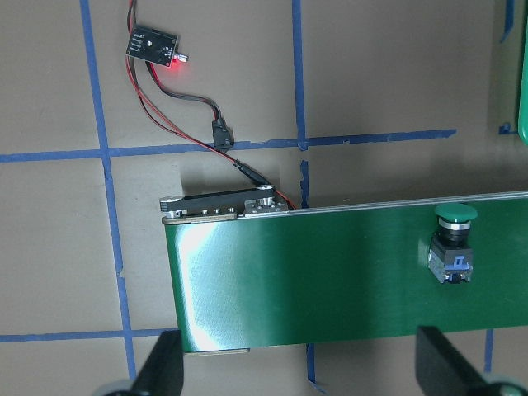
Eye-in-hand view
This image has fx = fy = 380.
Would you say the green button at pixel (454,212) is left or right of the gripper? Right
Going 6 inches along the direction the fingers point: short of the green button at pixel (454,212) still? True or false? True
